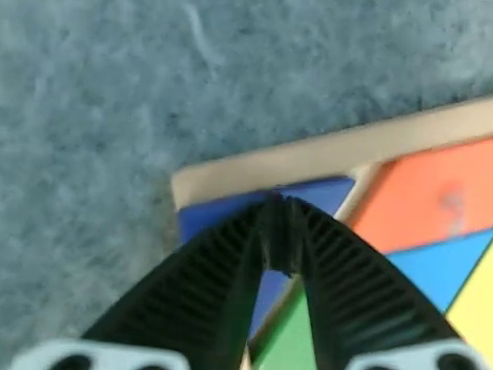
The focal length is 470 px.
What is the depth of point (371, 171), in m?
0.136
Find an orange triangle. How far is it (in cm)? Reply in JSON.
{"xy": [440, 194], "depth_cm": 13.4}
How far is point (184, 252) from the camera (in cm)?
9.9
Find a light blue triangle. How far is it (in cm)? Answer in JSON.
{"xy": [438, 266], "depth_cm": 13.6}
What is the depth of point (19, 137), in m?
0.124
